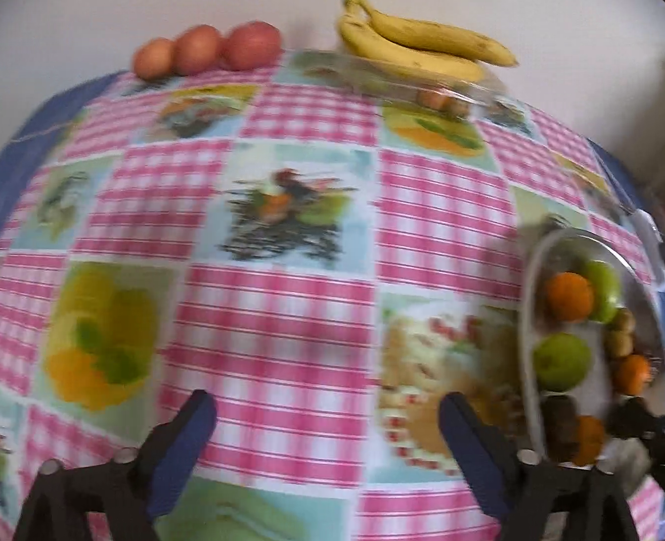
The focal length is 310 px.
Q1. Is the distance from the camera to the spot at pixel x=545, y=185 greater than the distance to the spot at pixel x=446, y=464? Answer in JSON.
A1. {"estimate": true}

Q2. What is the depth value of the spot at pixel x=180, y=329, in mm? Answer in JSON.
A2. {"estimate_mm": 165}

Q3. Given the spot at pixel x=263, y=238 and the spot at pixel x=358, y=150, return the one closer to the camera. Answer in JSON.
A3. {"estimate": "spot at pixel x=263, y=238"}

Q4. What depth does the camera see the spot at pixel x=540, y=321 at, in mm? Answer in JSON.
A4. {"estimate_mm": 185}

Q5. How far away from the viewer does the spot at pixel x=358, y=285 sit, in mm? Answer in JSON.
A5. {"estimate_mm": 188}

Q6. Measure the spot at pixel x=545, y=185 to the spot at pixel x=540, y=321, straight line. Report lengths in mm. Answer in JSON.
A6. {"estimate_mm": 159}

